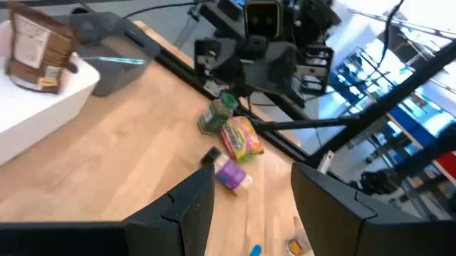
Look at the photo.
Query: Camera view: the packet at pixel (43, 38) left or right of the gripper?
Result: Left, that's it.
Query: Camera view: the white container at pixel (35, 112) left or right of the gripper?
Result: Left, that's it.
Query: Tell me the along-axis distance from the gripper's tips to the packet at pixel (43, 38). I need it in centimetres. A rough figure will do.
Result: Roughly 24 cm.
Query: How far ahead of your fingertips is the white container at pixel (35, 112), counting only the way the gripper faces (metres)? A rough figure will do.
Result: 0.15 m along the approach axis.
